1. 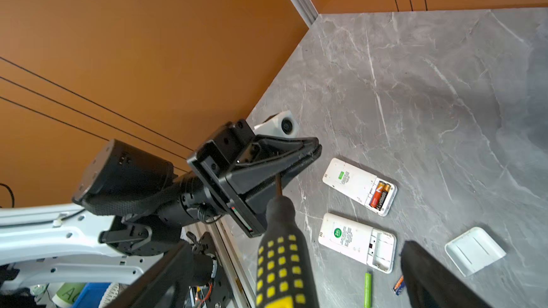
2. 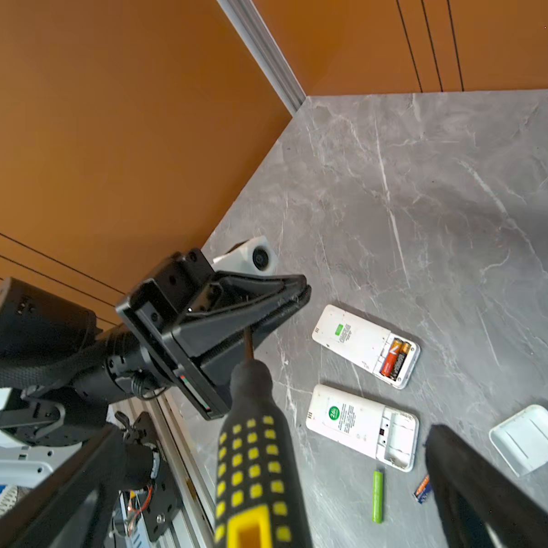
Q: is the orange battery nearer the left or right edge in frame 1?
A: right
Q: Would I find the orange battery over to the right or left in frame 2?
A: right
